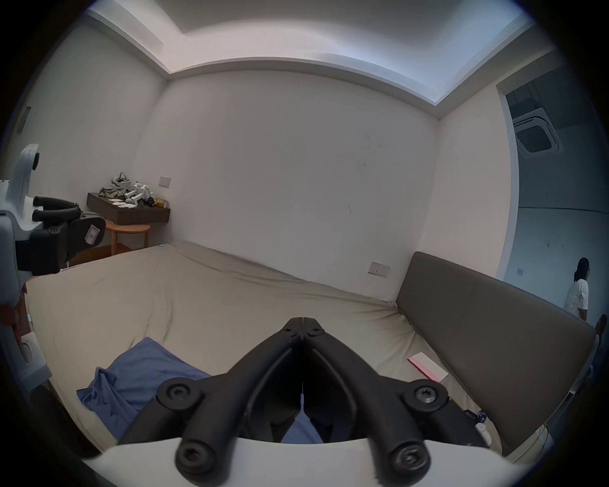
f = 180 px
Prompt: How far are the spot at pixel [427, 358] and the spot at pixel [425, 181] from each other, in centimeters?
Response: 136.1cm or so.

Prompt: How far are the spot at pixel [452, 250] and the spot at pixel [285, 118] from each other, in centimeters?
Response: 163.0cm or so.

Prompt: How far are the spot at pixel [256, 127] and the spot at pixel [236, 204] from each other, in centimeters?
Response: 69.7cm or so.

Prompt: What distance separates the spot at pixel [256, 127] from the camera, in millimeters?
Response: Around 1300mm.

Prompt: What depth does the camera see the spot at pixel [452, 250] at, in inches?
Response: I'd estimate 36.7in.

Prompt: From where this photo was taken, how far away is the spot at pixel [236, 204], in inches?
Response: 54.8in.

